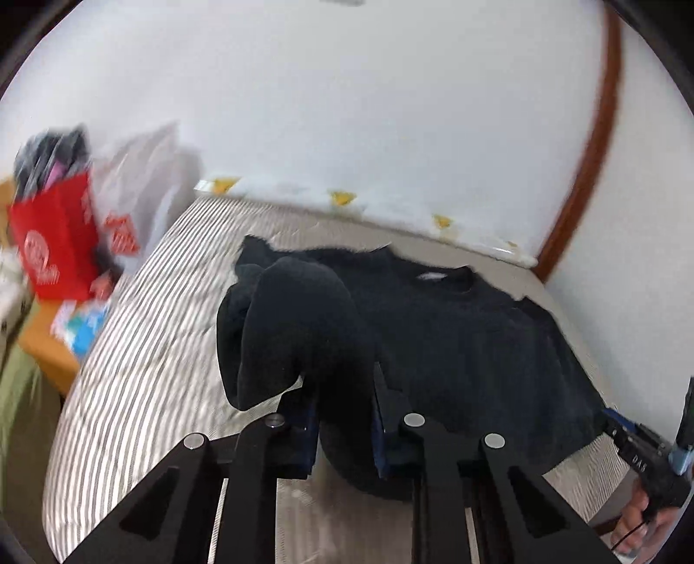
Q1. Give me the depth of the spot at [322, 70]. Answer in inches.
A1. 14.7 in

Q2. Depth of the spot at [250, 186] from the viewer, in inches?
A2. 17.9 in

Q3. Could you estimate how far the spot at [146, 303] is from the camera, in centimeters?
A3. 23.9 cm

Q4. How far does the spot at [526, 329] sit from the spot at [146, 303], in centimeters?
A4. 48.7 cm

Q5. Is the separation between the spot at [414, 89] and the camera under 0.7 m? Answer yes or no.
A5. yes

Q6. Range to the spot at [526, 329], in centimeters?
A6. 31.3 cm

